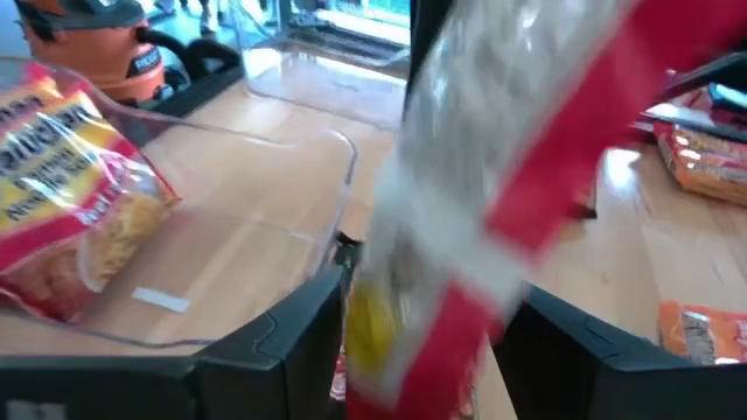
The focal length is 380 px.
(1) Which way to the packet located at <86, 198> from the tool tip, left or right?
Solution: Left.
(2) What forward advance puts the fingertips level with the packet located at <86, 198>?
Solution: 13.6 centimetres.
